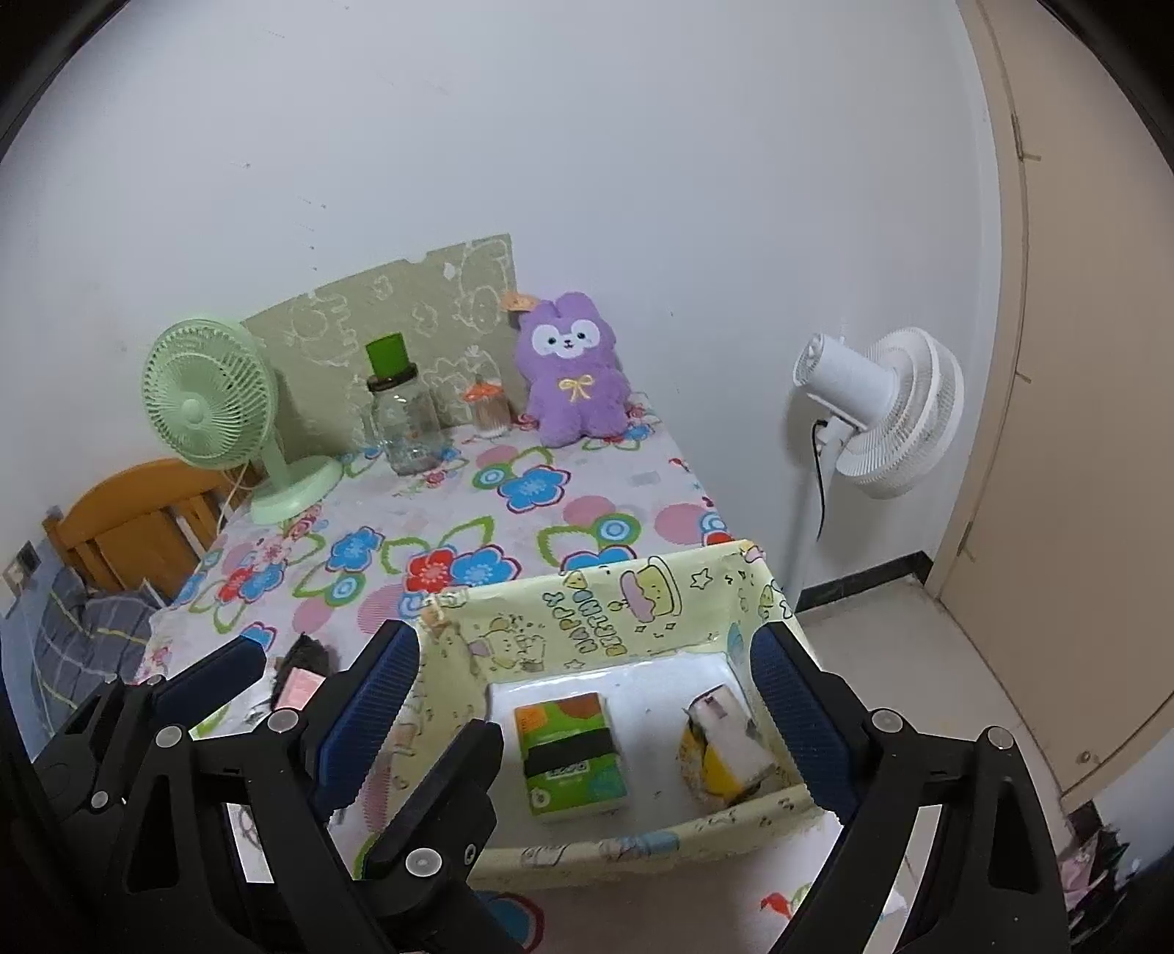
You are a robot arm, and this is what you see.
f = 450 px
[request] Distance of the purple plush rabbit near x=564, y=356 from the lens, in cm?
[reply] ~56.6 cm.
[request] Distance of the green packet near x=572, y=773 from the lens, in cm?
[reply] ~21.3 cm.
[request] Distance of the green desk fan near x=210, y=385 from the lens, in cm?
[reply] ~39.1 cm.
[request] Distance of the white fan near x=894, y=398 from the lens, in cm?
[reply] ~54.8 cm.
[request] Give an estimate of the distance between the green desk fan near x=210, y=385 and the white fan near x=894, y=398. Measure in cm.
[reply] ~92.7 cm.
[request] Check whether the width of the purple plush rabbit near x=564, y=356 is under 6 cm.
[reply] No.
